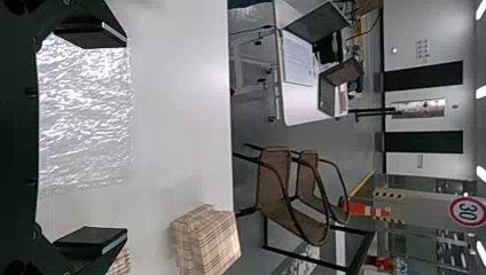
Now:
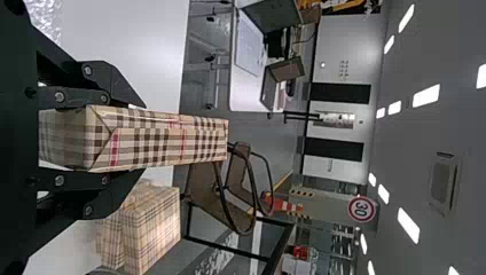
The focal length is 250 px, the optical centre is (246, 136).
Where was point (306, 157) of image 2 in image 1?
[388, 155]
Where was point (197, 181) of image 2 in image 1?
[264, 195]
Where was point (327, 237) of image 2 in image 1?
[430, 245]
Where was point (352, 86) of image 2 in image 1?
[437, 67]
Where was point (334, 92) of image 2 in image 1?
[413, 78]
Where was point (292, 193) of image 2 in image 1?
[377, 195]
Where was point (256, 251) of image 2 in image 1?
[341, 260]
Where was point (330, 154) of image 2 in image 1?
[419, 148]
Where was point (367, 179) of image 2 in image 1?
[474, 173]
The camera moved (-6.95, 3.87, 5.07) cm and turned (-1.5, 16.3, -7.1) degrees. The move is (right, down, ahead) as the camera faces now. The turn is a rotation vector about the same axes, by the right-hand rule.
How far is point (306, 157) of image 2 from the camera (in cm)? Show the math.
Same point in image 1: (388, 155)
Lens distortion: small
With the camera's turn undone = (388, 155) rotated by (1.5, -16.3, 7.1) degrees = (302, 158)
Shift in x = 302 − 306 = -4 px, too small to triangulate
Depth ≈ 971.5 cm
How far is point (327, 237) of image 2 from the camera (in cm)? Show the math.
Same point in image 1: (430, 245)
Lens distortion: small
With the camera's turn undone = (430, 245) rotated by (1.5, -16.3, 7.1) degrees = (325, 238)
Shift in x = 325 − 327 = -2 px, too small to triangulate
Depth ≈ 857.3 cm
